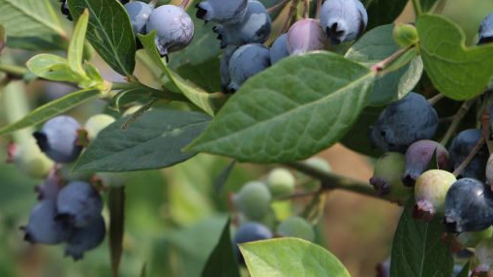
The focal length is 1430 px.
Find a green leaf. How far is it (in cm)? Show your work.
Pixel: (290, 109)
Opposite edges: (187, 148), (371, 73)
Span in the image = sqrt((371 - 187)**2 + (148 - 73)**2) = 199 px
True span ~ 4.5 cm
Distance = focal length * true span / span in the image = 1430 * 4.5 / 199 = 32.3 cm
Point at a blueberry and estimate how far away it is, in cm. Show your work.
Pixel: (404, 123)
Opposite edges: (372, 142), (432, 107)
Span in the image = sqrt((432 - 372)**2 + (142 - 107)**2) = 69 px
True span ~ 1.7 cm
Distance = focal length * true span / span in the image = 1430 * 1.7 / 69 = 35.2 cm
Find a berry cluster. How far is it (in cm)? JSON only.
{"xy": [492, 146], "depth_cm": 34.8}
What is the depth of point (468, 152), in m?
0.351
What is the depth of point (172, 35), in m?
0.342
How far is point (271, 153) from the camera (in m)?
0.317
